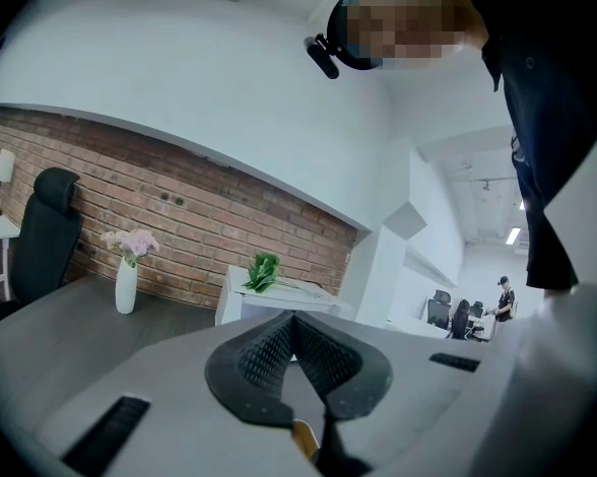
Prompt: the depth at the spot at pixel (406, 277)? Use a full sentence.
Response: The z-distance from the camera to the spot at pixel (406, 277) is 62.5 in.

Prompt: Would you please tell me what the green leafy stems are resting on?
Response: The green leafy stems are resting on a white box-like object.

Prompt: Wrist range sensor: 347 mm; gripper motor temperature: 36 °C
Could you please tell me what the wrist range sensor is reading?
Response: The wrist range sensor is reading 347 mm.

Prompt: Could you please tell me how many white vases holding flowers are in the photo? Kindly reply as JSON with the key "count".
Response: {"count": 1}

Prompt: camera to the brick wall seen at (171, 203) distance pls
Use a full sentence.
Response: In camera coordinates, the brick wall seen at (171, 203) has a depth of 21.0 in.

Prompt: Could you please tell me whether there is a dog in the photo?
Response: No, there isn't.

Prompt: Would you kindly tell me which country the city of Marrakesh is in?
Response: Morocco.

